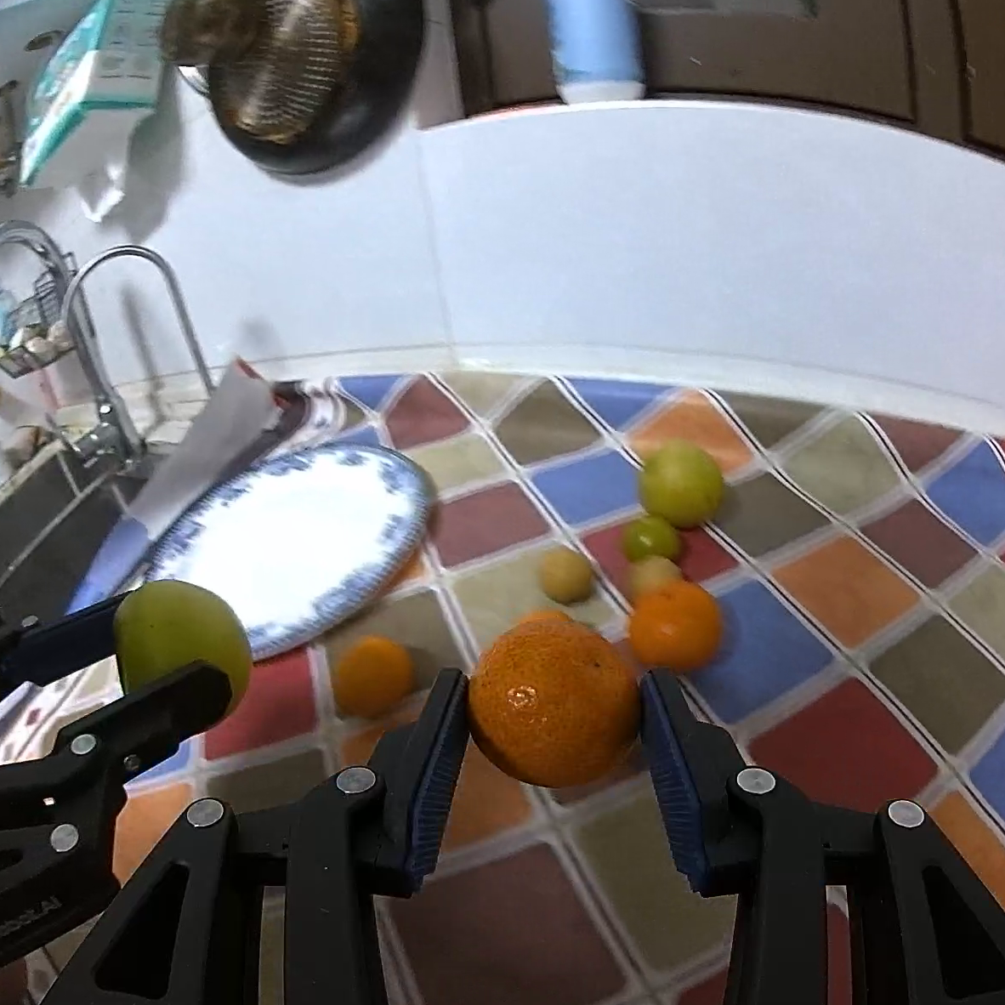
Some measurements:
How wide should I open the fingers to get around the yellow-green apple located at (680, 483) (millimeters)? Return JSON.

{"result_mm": 49}

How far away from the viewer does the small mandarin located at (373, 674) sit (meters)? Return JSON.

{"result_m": 0.21}

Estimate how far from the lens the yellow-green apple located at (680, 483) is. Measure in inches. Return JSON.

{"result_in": 11}

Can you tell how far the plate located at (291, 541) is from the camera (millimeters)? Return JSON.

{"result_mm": 323}

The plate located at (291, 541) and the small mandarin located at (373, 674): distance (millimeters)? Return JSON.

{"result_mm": 163}

